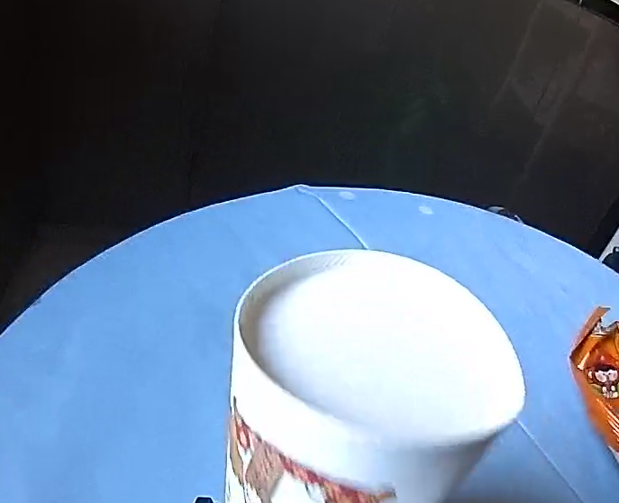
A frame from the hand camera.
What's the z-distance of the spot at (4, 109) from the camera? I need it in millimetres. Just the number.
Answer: 777
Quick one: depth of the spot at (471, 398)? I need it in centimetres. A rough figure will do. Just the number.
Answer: 9
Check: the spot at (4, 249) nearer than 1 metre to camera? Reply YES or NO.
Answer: YES
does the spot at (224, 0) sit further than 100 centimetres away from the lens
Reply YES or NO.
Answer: NO
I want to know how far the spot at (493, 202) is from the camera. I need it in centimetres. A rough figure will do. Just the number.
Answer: 115
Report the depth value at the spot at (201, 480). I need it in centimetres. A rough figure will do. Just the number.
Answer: 19
